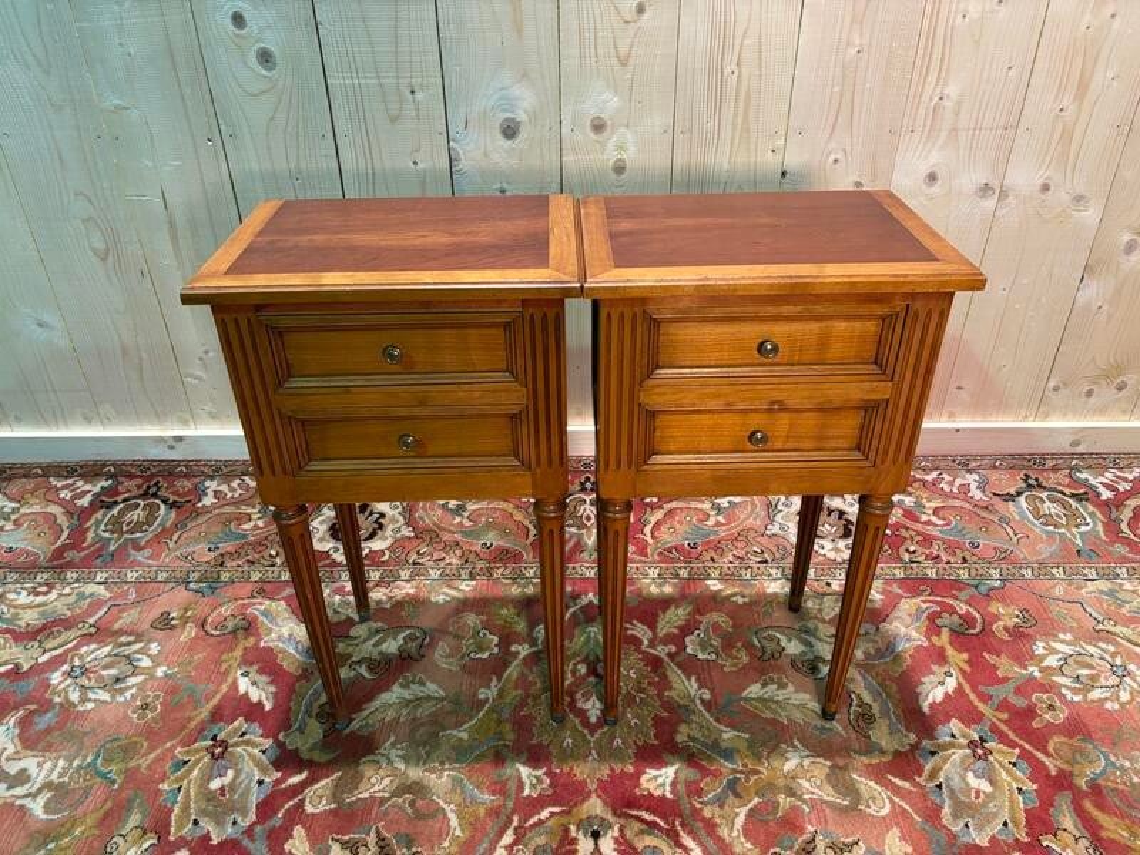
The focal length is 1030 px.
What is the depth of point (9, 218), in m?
1.677
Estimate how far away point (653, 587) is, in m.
1.643
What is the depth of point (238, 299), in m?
1.055
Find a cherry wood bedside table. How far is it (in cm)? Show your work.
Location: (760, 366)
Edge pixels: (610, 721), (815, 195)
Apparent span = sqrt((815 - 610)^2 + (721 - 195)^2) = 565 px
Actual span ≈ 62.0 cm
Distance from the camera = focal length * actual span / apparent span = 1030 * 62.0 / 565 = 113.0 cm
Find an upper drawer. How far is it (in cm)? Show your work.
Location: (394, 346)
Edge pixels: (277, 346), (510, 346)
Apparent span = 510 - 277 = 233 px
Actual span ≈ 25.1 cm
Distance from the camera = focal length * actual span / apparent span = 1030 * 25.1 / 233 = 111.0 cm
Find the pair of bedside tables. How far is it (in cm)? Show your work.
Location: (490, 368)
Edge pixels: (234, 374), (935, 356)
Apparent span = sqrt((935 - 234)^2 + (374 - 356)^2) = 701 px
Actual span ≈ 77.1 cm
Distance from the camera = focal length * actual span / apparent span = 1030 * 77.1 / 701 = 113.3 cm
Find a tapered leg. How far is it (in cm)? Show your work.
Location: (855, 590)
Edge pixels: (827, 716), (878, 496)
Apparent span = sqrt((878 - 827)^2 + (716 - 496)^2) = 226 px
Actual span ≈ 28.3 cm
Distance from the camera = focal length * actual span / apparent span = 1030 * 28.3 / 226 = 129.0 cm
